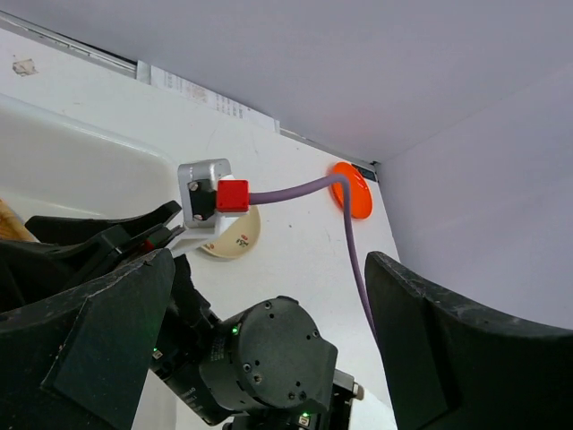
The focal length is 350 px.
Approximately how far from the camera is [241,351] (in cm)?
17.5

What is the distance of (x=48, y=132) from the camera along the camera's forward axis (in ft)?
1.078

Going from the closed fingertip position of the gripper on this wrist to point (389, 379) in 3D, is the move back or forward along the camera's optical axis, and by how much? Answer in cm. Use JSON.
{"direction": "back", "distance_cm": 3.3}

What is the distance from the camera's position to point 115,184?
40.5cm

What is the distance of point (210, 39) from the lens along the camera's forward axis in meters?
0.579

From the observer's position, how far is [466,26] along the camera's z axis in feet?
2.037

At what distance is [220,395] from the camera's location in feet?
0.648

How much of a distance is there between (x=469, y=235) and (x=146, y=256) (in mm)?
891

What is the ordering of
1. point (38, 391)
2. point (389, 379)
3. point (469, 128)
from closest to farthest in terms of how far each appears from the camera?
point (38, 391)
point (389, 379)
point (469, 128)

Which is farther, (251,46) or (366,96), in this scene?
(366,96)

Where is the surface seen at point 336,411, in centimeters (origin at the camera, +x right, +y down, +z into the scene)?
(4.3, 14.6, 26.4)

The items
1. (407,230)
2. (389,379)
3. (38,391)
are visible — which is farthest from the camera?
(407,230)

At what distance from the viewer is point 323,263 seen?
70.6 cm

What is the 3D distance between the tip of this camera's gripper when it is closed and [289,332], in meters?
0.066

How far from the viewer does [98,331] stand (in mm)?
91

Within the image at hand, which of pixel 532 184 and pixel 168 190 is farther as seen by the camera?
pixel 532 184

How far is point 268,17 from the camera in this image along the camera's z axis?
552mm

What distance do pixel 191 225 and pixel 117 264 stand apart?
0.046 meters

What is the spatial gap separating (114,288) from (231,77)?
0.636 metres

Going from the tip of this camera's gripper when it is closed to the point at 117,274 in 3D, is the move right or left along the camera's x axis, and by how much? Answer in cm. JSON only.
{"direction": "left", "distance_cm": 4.6}

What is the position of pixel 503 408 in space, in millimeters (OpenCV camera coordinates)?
(39, 33, 61)

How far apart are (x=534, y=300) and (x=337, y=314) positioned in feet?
1.438

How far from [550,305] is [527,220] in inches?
7.22

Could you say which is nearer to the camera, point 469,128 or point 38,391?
point 38,391

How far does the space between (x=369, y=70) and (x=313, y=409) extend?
658mm

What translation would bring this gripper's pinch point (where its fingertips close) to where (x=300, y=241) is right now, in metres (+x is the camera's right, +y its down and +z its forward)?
(0.045, 0.028, 0.535)

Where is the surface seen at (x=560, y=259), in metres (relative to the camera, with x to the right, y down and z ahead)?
(0.583, 0.085, 0.721)
